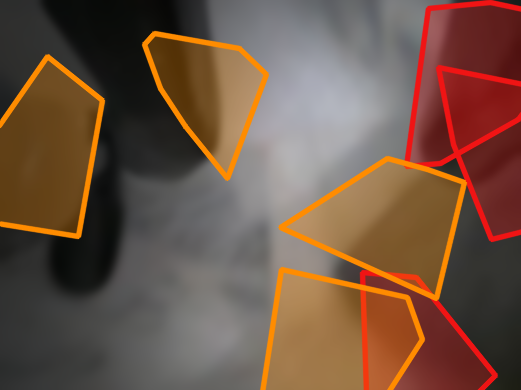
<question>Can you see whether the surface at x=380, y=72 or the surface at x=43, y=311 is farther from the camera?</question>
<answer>That's the surface at x=380, y=72.</answer>
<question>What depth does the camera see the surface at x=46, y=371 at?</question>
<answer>Looks like 56.3 centimeters.</answer>
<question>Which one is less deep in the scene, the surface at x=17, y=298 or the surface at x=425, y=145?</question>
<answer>Looks like the surface at x=425, y=145.</answer>
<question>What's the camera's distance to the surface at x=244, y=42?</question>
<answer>63.5 centimeters from the camera.</answer>
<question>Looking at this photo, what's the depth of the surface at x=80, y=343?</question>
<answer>Roughly 57.0 centimeters.</answer>
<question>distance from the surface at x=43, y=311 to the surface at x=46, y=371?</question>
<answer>Around 5.9 centimeters, point to point.</answer>
